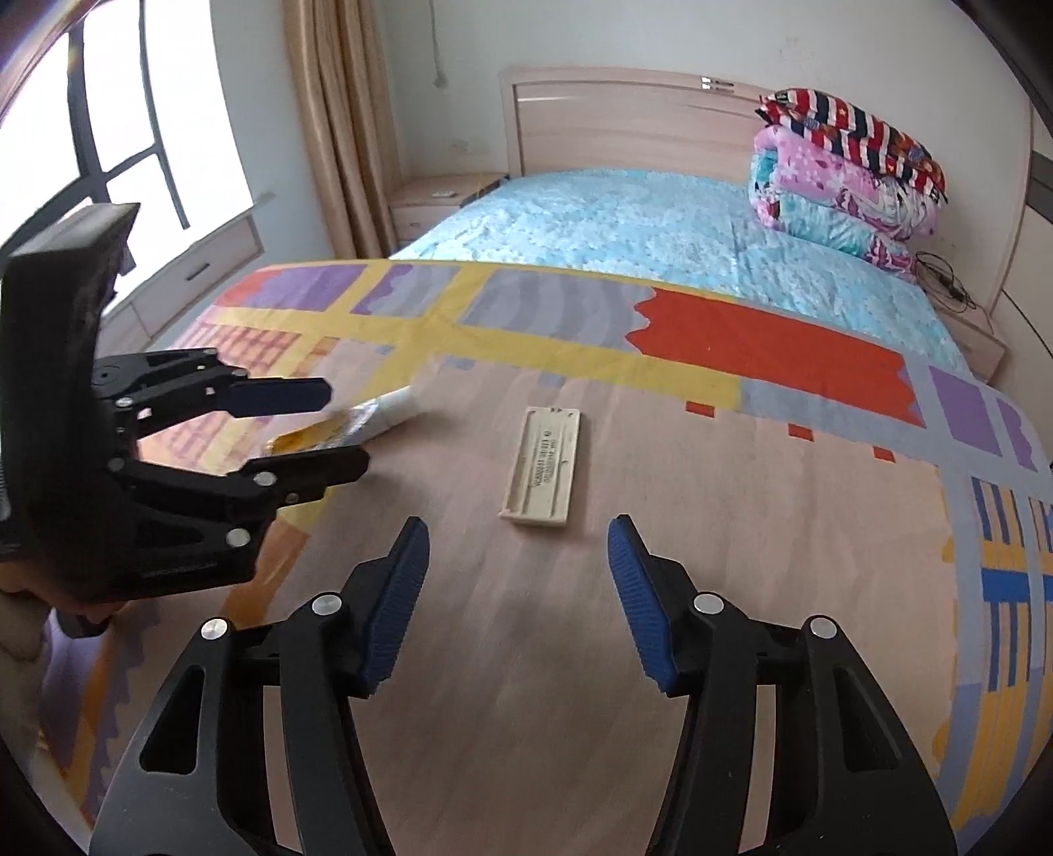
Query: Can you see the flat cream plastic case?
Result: yes
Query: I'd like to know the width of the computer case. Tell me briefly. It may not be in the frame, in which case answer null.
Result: null
